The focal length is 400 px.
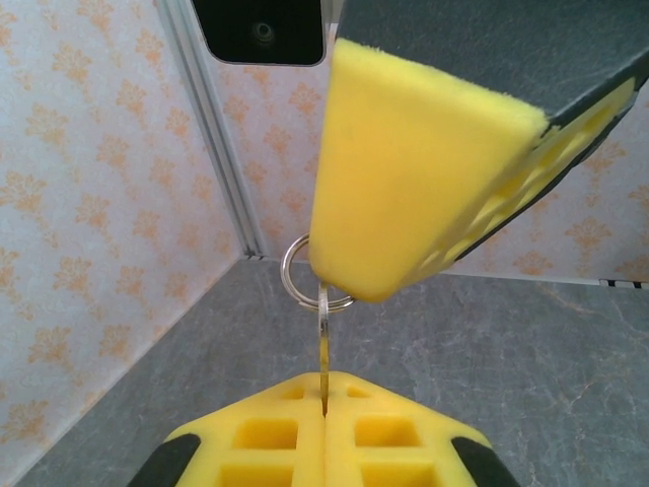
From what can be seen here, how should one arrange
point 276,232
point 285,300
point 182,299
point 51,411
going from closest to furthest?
point 51,411
point 285,300
point 182,299
point 276,232

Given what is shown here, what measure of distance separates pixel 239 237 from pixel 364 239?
820 mm

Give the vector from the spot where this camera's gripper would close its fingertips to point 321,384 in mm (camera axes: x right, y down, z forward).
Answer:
(-1, -6, -13)

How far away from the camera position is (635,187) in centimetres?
53.3

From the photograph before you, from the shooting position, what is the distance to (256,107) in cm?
70.9

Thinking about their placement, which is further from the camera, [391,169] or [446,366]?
[446,366]

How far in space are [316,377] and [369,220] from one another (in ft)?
0.133

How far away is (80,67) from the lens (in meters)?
0.547

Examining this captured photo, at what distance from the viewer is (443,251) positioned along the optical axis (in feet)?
0.222

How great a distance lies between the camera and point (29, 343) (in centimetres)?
50.3

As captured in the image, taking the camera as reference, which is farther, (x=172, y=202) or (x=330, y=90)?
(x=172, y=202)

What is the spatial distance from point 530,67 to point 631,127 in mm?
585

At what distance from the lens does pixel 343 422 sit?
0.068m

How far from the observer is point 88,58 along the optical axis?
556 mm

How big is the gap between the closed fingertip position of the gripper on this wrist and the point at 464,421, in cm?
38.7

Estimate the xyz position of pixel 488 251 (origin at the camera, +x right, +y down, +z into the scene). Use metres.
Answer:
(0.285, 0.011, 0.672)

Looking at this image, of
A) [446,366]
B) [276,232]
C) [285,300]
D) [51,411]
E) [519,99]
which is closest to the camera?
[519,99]

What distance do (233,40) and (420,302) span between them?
516 mm

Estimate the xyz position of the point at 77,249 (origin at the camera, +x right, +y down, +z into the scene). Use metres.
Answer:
(-0.339, 0.006, 0.555)

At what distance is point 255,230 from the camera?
2.838 ft

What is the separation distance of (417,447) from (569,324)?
53.4cm

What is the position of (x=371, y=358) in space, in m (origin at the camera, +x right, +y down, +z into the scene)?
(0.068, 0.148, 0.518)

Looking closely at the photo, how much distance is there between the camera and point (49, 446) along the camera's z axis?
0.506 metres

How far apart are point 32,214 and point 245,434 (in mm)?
562

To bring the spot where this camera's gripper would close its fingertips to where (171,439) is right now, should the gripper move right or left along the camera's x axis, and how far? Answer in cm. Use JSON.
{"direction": "left", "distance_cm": 2.5}

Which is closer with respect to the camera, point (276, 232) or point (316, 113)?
point (316, 113)

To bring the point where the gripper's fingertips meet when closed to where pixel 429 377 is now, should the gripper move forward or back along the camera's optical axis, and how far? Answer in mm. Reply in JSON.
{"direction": "forward", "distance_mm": 380}
